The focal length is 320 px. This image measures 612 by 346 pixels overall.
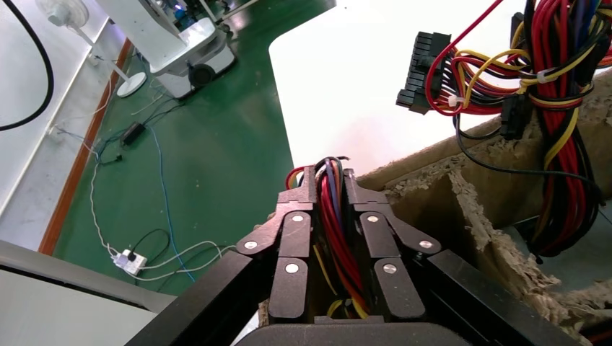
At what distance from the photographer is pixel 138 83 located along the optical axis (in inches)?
149.68

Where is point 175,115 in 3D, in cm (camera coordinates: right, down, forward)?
(-123.6, -56.4, 290.7)

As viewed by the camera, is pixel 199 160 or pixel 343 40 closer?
pixel 343 40

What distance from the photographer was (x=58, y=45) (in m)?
3.55

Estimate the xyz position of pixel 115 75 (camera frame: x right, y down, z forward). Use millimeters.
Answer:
(-2684, -1412, 4349)

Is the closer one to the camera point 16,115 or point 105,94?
point 16,115

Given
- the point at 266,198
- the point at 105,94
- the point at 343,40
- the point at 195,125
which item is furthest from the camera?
the point at 105,94

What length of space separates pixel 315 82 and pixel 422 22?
27.7 centimetres

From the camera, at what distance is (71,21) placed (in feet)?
10.38

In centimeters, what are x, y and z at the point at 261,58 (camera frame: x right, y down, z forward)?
(-41.8, -105.4, 280.8)

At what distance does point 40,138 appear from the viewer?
9.454 ft

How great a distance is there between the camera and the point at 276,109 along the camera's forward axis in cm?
229.7

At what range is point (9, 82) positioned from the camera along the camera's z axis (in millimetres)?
2756

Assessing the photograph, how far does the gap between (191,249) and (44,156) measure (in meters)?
2.08

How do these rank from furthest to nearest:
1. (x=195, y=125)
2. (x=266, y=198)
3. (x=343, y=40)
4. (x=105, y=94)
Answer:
(x=105, y=94) → (x=195, y=125) → (x=266, y=198) → (x=343, y=40)

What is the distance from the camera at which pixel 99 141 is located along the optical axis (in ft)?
10.75

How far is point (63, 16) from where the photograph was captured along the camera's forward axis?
3065 millimetres

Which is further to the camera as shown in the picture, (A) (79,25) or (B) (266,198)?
(A) (79,25)

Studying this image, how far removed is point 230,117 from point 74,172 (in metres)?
1.81

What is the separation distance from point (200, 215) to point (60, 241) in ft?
4.83

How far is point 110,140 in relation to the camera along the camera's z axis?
3198 mm

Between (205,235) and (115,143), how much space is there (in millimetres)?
1924

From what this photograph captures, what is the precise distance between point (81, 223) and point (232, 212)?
1.55 metres
